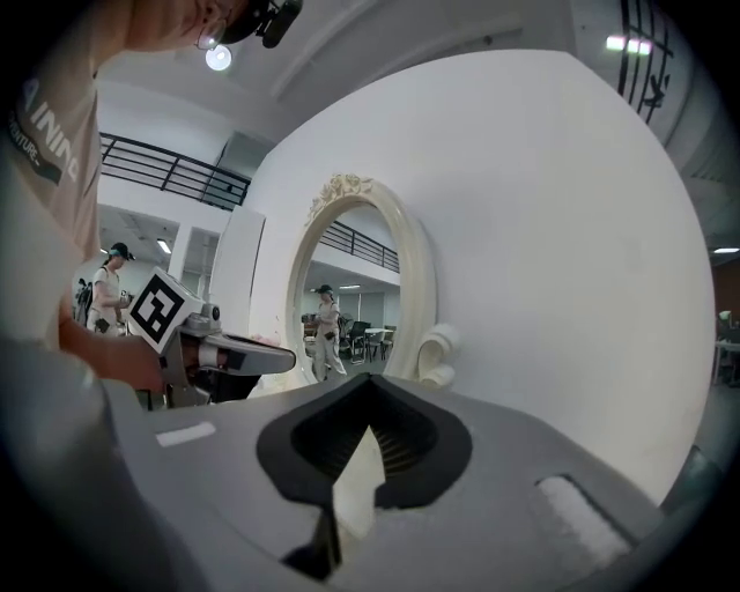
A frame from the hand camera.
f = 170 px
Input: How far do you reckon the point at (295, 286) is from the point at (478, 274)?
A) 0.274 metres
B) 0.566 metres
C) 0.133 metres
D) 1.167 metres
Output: B
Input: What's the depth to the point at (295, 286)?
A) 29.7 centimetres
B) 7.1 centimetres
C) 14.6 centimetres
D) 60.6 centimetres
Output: D
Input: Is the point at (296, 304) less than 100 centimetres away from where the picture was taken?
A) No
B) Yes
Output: B
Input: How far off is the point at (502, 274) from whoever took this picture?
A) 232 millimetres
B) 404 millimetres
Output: A
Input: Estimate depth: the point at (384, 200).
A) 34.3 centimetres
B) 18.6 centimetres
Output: A
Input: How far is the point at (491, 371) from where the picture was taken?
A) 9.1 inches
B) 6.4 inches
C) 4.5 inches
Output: A
